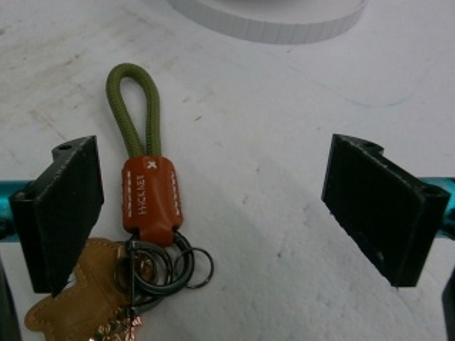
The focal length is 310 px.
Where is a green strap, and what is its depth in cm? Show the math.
Position in the image: (126, 70)
Endpoints: (115, 118), (159, 103)
Apparent span = sqrt((159 - 115)^2 + (118 - 103)^2) = 46 px
True span: about 2.4 cm
Depth = focal length * true span / apparent span = 310 * 2.4 / 46 = 16.2 cm
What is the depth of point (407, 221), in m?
0.075
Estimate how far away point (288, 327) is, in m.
0.114
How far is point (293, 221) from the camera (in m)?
0.137
